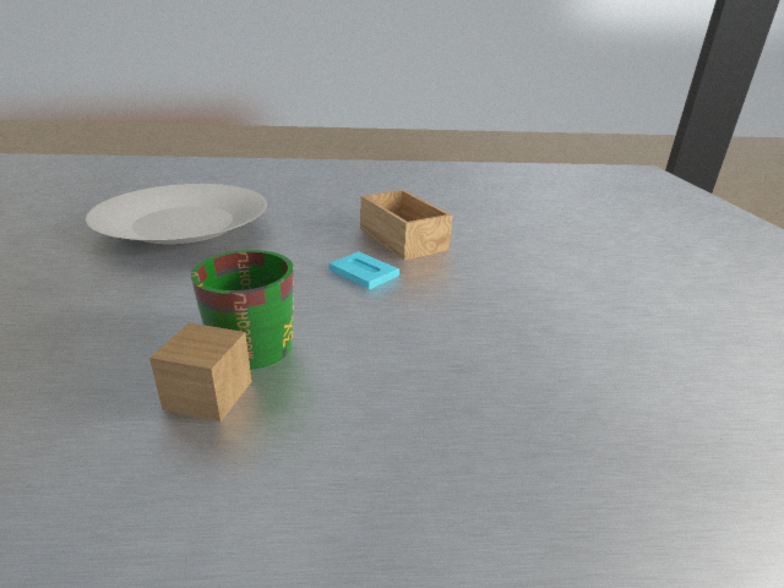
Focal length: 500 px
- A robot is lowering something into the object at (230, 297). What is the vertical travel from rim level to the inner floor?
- 0.064 m.
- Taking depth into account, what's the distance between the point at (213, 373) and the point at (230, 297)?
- 0.057 m.
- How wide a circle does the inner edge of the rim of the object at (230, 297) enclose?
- 0.066 m.
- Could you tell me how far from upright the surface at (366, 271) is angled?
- 85 degrees.
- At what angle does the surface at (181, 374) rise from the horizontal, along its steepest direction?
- 90 degrees.
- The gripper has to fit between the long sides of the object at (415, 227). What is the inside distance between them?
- 0.055 m.
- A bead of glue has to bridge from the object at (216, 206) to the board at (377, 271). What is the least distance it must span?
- 0.127 m.
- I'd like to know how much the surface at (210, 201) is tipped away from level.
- 20 degrees.
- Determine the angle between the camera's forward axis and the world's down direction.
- 61 degrees.
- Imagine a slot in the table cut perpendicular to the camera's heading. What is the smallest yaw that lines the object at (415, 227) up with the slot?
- 59 degrees.
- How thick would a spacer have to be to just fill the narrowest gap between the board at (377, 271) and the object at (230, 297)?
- 0.105 m.
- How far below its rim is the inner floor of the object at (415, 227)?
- 0.040 m.
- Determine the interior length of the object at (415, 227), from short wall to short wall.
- 0.100 m.
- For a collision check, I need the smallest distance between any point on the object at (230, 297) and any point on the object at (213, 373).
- 0.007 m.
